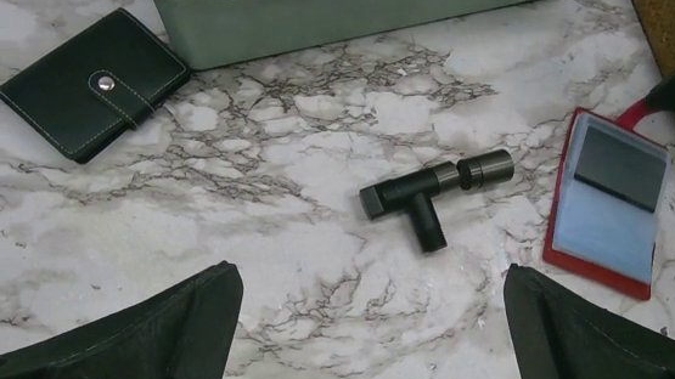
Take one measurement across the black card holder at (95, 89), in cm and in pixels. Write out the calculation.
Actual size: about 10.3 cm
Edge pixels: (35, 129), (162, 43)
Size in pixels = sqrt((162 - 35)^2 + (129 - 43)^2) = 153 px
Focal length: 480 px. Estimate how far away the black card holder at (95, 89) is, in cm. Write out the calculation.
Depth = focal length * actual size / size in pixels = 480 * 10.3 / 153 = 32.3 cm
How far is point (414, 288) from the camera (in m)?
0.362
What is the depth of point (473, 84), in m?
0.436
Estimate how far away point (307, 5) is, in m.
0.333
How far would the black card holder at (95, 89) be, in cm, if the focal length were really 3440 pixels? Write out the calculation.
Depth = focal length * actual size / size in pixels = 3440 * 10.3 / 153 = 231.6 cm
